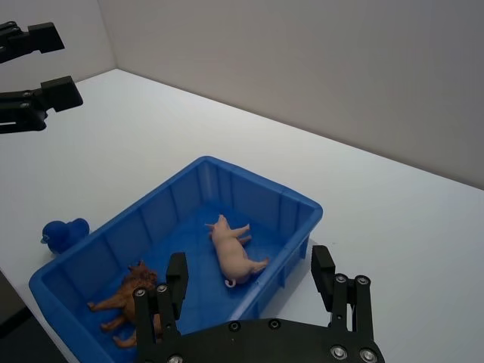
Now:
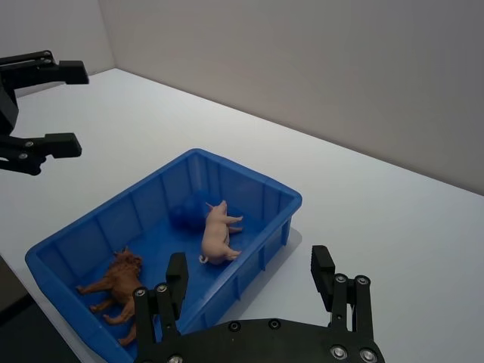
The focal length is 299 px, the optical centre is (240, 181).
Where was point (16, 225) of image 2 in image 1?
[19, 240]
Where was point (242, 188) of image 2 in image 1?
[256, 198]
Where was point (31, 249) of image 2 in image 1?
[35, 274]
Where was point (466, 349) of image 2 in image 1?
out of view
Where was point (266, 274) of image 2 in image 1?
[286, 290]
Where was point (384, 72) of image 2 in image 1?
[403, 70]
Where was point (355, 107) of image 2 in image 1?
[371, 107]
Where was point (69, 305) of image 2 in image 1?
[78, 338]
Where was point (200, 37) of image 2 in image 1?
[204, 36]
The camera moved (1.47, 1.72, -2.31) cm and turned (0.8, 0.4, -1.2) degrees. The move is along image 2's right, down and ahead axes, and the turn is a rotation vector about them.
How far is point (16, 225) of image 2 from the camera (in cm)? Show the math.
Same point in image 1: (19, 240)
Lens distortion: small
With the camera's turn undone = (19, 240) rotated by (-0.8, -0.4, 1.2) degrees = (14, 240)
Shift in y = 240 - 225 = 15 px
Pixels from centre = 240 - 181 = 59 px
Depth = (focal length * move down - pixels from centre * move ahead) / shift = (299 * 1.72 - 59 * (-2.31)) / 15 = (514.28 - (-136.29)) / 15 = 650.57 / 15 = 43.4 cm
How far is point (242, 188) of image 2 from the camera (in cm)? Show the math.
Same point in image 1: (256, 198)
Lens distortion: small
With the camera's turn undone = (256, 198) rotated by (-0.8, -0.4, 1.2) degrees = (254, 202)
Shift in y = 202 - 188 = 14 px
Pixels from centre = 202 - 181 = 21 px
Depth = (focal length * move down - pixels from centre * move ahead) / shift = (299 * 1.72 - 21 * (-2.31)) / 14 = (514.28 - (-48.51)) / 14 = 562.79 / 14 = 40.2 cm
